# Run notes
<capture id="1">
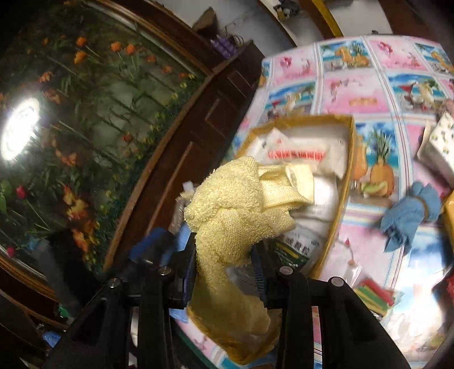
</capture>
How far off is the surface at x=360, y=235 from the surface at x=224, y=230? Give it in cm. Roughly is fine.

14 cm.

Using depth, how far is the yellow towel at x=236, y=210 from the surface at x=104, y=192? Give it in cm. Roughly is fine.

97 cm.

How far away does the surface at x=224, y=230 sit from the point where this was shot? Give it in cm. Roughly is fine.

11 cm.

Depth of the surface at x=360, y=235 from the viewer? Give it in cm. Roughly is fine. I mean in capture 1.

14 cm.

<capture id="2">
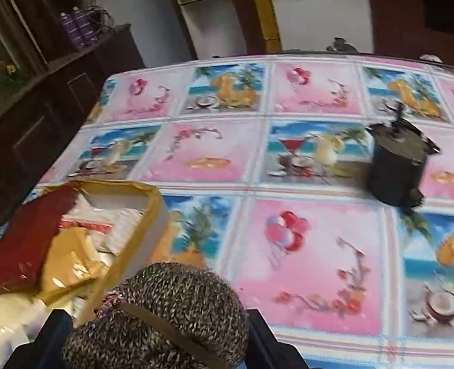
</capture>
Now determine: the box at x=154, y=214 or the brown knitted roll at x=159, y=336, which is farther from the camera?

The box.

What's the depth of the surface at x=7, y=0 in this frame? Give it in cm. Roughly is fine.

93 cm.

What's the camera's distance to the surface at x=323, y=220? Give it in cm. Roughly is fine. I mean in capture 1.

17 cm.

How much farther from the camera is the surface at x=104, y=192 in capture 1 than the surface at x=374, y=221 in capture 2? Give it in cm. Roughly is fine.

54 cm.

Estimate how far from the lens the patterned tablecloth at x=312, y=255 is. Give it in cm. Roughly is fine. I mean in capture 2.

25 cm.

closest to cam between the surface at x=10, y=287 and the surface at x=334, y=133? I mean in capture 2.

The surface at x=10, y=287.

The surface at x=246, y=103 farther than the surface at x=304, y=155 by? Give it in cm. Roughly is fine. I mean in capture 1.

23 cm.

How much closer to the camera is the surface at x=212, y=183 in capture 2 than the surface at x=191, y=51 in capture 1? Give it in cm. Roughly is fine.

73 cm.

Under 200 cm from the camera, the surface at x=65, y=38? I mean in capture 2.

Yes.

